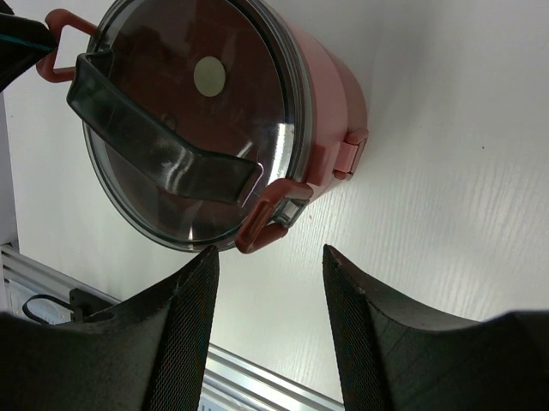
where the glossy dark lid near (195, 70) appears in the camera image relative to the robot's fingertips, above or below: Above
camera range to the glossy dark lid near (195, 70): 18 cm
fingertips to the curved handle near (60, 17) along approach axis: 10 cm
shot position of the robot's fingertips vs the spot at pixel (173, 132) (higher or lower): Lower
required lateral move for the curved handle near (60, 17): Left
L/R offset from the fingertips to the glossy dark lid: 4 cm left
